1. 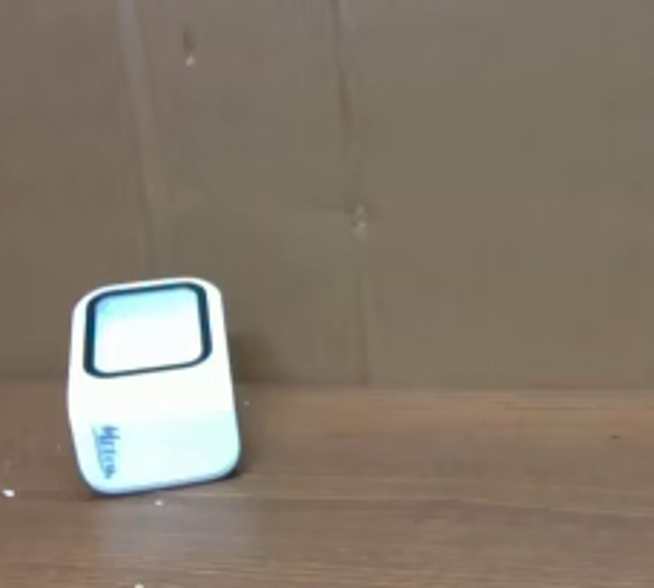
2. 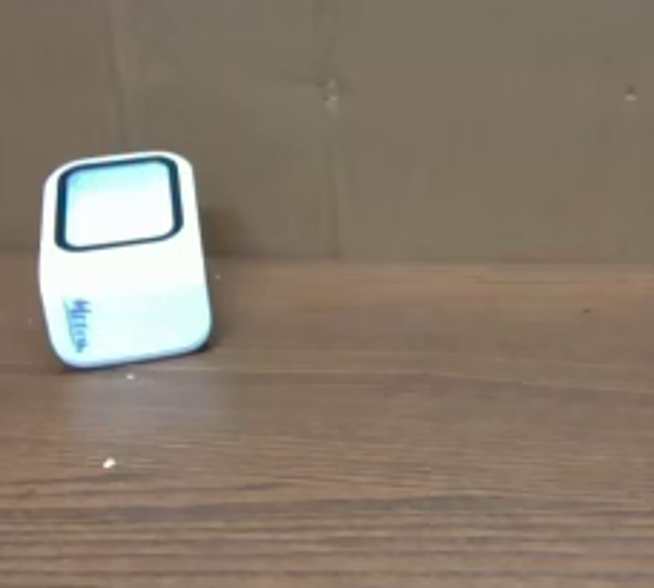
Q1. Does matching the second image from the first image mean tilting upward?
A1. no

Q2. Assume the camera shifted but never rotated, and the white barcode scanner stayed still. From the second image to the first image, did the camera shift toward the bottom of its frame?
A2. no

